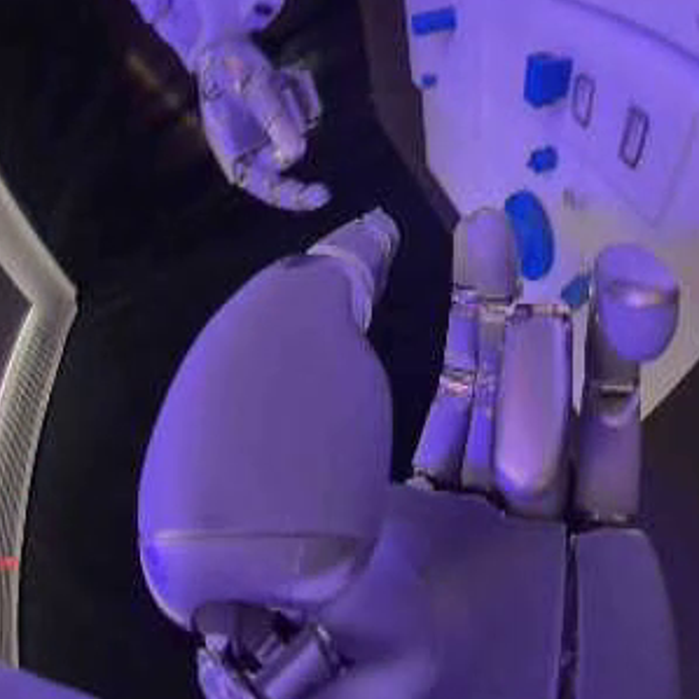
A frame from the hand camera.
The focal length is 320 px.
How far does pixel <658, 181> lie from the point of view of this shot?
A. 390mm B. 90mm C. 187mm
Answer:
B.
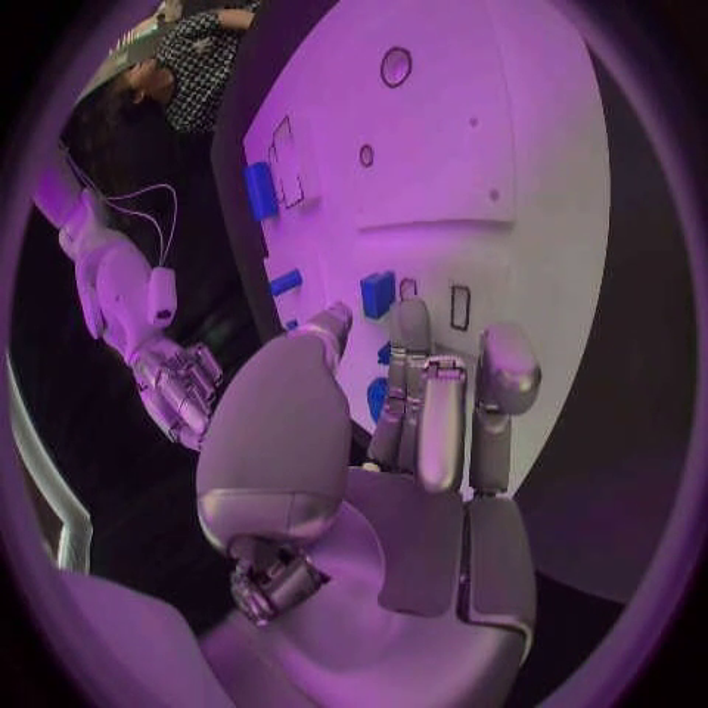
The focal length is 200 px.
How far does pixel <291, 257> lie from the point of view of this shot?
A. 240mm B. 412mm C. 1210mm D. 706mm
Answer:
A.
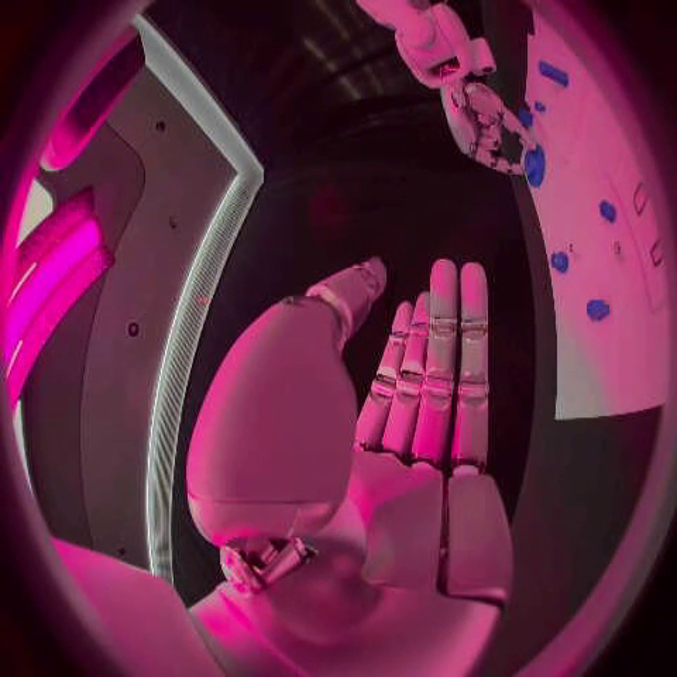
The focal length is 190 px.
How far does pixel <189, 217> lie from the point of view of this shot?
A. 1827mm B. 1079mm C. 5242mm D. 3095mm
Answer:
B.
